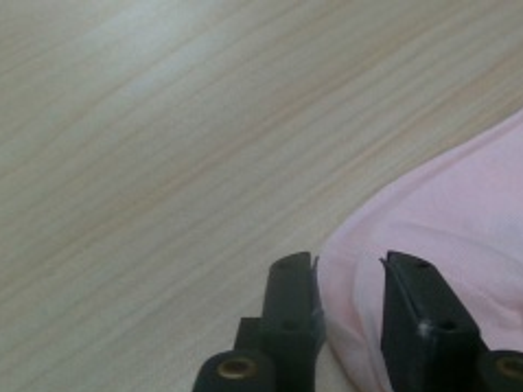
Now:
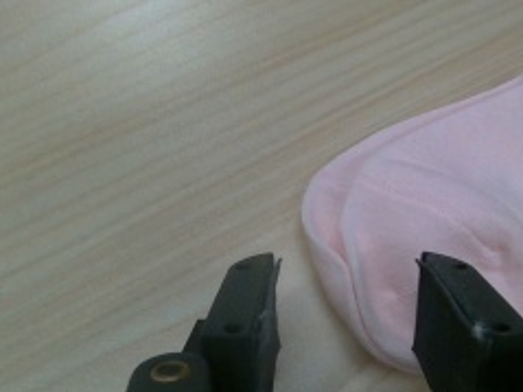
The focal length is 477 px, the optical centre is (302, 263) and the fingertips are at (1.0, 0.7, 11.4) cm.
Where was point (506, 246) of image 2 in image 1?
out of view
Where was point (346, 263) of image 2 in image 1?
[363, 338]
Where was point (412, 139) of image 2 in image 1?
[417, 197]
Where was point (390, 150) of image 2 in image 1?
[397, 211]
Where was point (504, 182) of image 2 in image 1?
[516, 230]
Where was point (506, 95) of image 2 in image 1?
[512, 134]
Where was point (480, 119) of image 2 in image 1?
[486, 164]
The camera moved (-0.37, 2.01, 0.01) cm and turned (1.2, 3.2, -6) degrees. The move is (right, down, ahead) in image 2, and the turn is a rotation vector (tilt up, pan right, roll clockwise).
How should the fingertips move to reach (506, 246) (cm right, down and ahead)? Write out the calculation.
In image 1: out of view, so can't triangulate
Depth ~ 10.9 cm
Right of the camera = (x - centre x) * depth / focal length = (506 - 302) * 10.9 / 477 = 4.7 cm
Down from the camera = (y - centre y) * depth / focal length = (246 - 263) * 10.9 / 477 = -0.4 cm
Offset = (right, down, depth) - fingertips = (4.7, -0.4, 10.9) - (1.0, 0.7, 11.4) = (3.7, -1.1, -0.5) cm
Would closing now pinch that exact spot? maybe
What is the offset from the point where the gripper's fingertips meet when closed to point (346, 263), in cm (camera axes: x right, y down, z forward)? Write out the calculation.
In image 1: (363, 338)
Lens distortion: small
With the camera's turn undone = (363, 338) rotated by (-1.2, -3.2, 6) degrees = (328, 352)
Parallax in y = 352 - 263 = 89 px
Pixels from centre = 352 - 263 = 89 px
Depth = (focal length * move down - pixels from centre * move ahead) / parallax = (477 * 2.01 - 89 * 0.01) / 89 = (958.77 - 0.89) / 89 = 957.88 / 89 = 10.8 cm
Right of the camera = (x - centre x) * depth / focal length = (346 - 302) * 10.8 / 477 = 1.0 cm
Down from the camera = (y - centre y) * depth / focal length = (263 - 263) * 10.8 / 477 = 0.0 cm
Offset = (right, down, depth) - fingertips = (1.0, 0.0, 10.8) - (1.0, 0.7, 11.4) = (0.0, -0.7, -0.6) cm
Would closing now pinch that exact spot? yes
